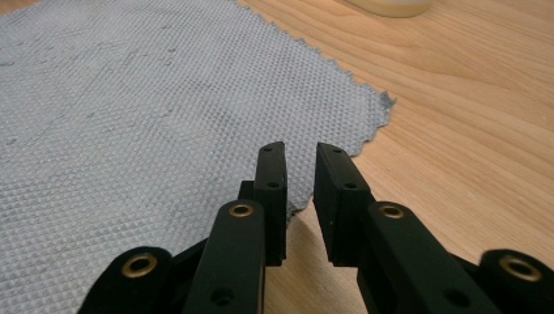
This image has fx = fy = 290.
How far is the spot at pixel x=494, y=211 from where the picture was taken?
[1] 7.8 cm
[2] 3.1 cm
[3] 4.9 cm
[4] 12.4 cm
4
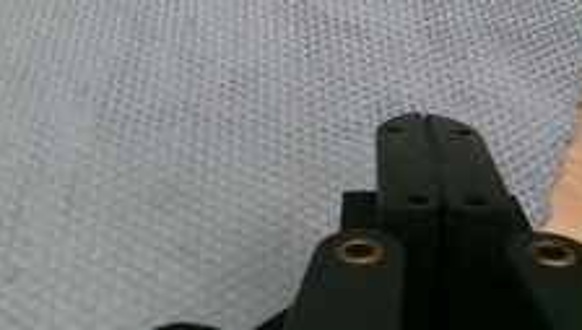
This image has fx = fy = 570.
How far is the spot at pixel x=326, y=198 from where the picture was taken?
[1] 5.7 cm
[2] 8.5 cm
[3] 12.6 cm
3
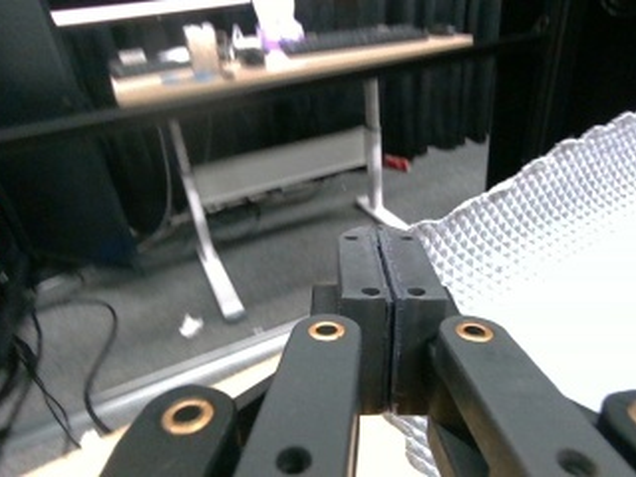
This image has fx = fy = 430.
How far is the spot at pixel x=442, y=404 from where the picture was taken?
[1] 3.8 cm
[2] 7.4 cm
2
